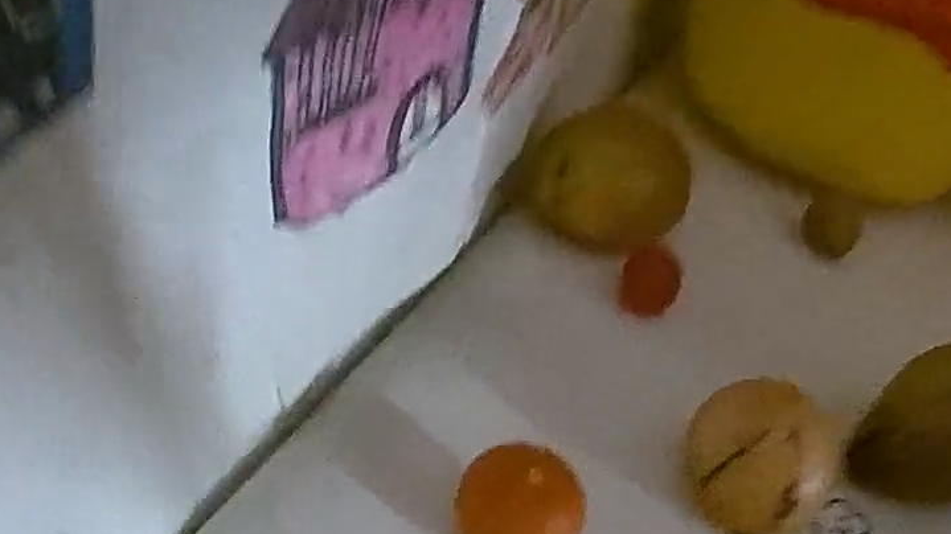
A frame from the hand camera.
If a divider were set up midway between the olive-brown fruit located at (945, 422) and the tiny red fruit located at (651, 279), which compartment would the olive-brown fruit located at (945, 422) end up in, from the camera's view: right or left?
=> Right
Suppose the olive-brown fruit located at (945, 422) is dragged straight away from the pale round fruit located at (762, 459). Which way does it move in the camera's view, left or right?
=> Right
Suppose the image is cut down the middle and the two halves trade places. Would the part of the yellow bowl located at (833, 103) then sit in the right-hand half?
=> No
